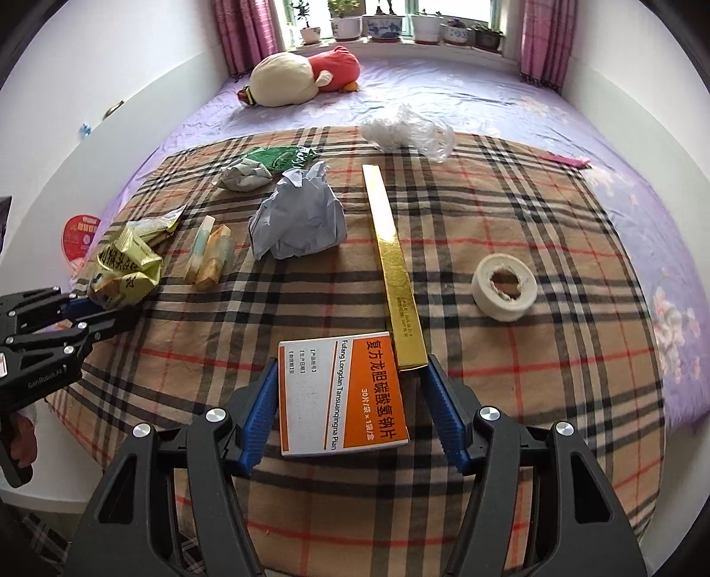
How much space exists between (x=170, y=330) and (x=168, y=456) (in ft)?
0.39

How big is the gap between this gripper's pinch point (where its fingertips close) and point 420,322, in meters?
0.04

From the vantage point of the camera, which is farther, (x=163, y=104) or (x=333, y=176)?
(x=163, y=104)

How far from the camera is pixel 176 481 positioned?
10.0 cm

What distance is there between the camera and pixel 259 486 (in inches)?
4.02

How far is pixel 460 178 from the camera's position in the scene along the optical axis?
0.21m

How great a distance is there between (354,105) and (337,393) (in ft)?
3.55

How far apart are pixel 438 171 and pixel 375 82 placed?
47.21 inches

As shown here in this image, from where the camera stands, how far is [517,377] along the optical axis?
0.12m

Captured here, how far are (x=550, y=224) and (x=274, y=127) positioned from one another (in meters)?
0.96

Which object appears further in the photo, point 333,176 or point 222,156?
point 222,156

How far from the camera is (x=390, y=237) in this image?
0.517 feet

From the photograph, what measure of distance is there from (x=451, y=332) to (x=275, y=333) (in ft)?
0.31

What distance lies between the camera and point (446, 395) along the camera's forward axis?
0.09 meters

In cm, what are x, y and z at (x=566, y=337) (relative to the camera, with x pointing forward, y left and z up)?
(12.5, -12.7, -2.7)

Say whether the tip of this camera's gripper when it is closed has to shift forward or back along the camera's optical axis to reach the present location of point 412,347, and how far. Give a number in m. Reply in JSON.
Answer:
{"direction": "back", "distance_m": 0.018}

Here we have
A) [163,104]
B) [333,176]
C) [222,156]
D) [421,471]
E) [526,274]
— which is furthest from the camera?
[163,104]

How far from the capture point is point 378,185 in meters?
0.19

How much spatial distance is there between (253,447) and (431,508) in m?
0.09

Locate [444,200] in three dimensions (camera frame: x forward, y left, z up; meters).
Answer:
(0.189, -0.068, 0.068)

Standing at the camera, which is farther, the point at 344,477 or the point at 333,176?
the point at 333,176

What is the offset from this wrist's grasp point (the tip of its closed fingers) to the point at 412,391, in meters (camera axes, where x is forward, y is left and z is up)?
(-0.007, -0.027, -0.011)

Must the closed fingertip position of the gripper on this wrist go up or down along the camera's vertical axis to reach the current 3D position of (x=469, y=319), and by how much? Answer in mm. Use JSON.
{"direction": "up", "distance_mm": 21}

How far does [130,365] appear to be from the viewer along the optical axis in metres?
0.14

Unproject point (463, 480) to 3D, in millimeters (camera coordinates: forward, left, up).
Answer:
(97, -51, -87)

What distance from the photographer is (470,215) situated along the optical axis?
181 millimetres

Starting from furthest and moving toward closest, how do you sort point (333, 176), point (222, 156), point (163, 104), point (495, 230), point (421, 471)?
1. point (163, 104)
2. point (222, 156)
3. point (333, 176)
4. point (495, 230)
5. point (421, 471)
